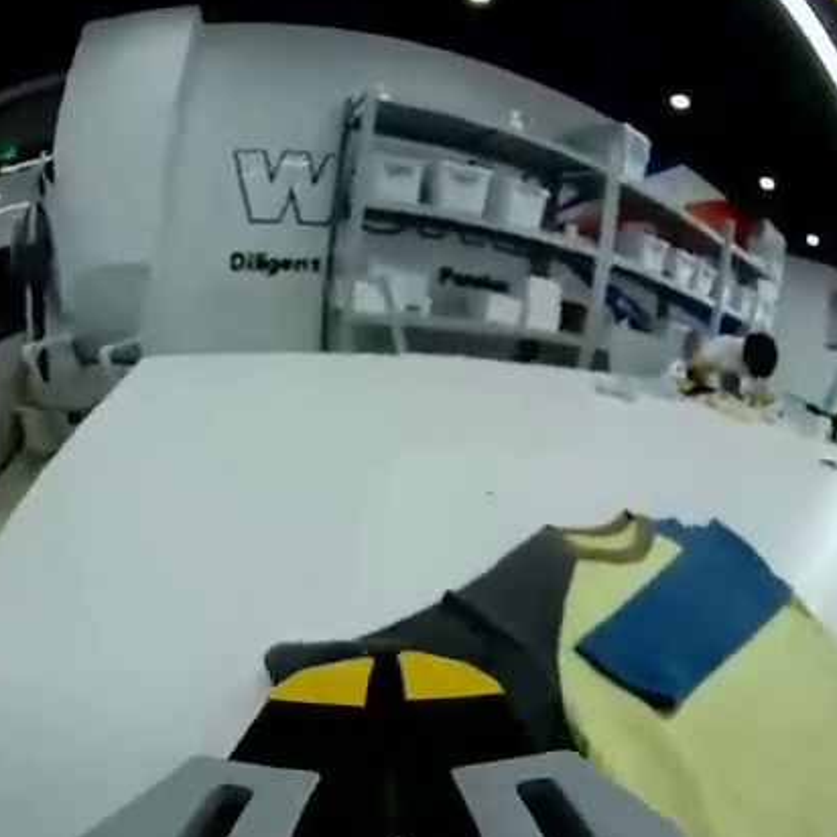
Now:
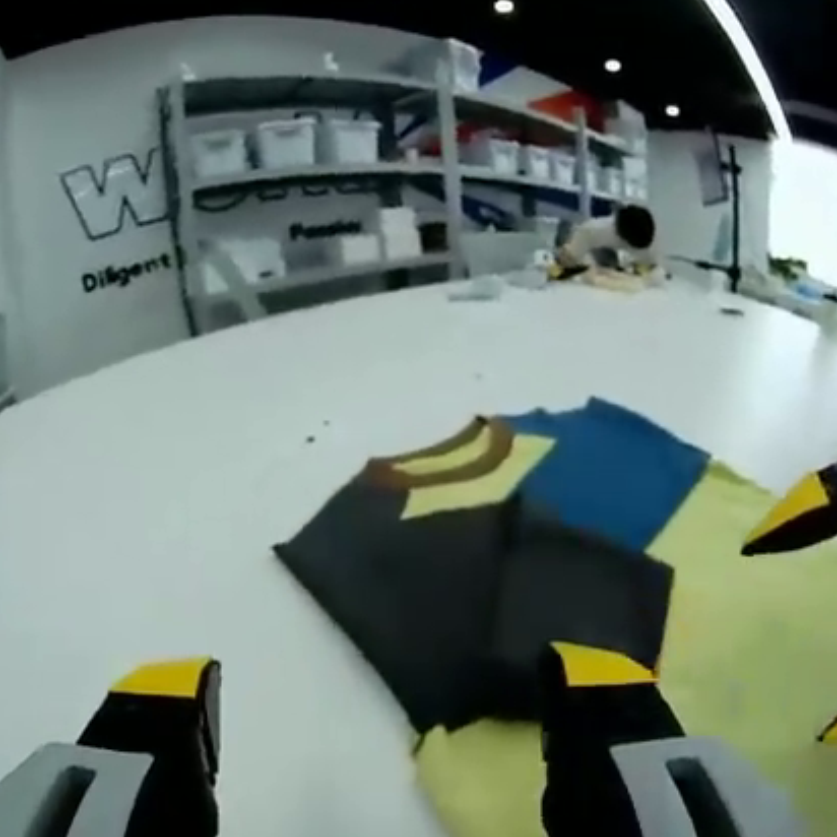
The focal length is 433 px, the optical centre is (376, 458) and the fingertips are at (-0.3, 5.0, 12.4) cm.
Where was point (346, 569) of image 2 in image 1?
[510, 624]
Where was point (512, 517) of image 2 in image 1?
[642, 605]
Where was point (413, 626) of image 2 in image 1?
[546, 689]
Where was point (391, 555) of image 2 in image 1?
[549, 617]
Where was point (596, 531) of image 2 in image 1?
[695, 632]
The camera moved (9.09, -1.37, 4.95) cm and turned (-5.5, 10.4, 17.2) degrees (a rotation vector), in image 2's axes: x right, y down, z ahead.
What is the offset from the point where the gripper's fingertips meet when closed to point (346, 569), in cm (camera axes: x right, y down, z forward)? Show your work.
In image 1: (510, 624)
Lens distortion: too large to triangulate
Depth ≈ 24.7 cm
Right of the camera ≈ -1.7 cm
Down from the camera ≈ 6.5 cm
Offset = (right, down, depth) − fingertips = (-1.7, 6.5, 24.7) − (-0.3, 5.0, 12.4) = (-1.4, 1.5, 12.3) cm
Would the fingertips close on that exact spot? no
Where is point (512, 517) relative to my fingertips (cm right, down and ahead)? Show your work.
In image 1: (642, 605)
Lens distortion: too large to triangulate
Depth ≈ 26.9 cm
Right of the camera ≈ 8.9 cm
Down from the camera ≈ 3.8 cm
Offset = (right, down, depth) − fingertips = (8.9, 3.8, 26.9) − (-0.3, 5.0, 12.4) = (9.2, -1.2, 14.5) cm
Would the fingertips close on that exact spot? no
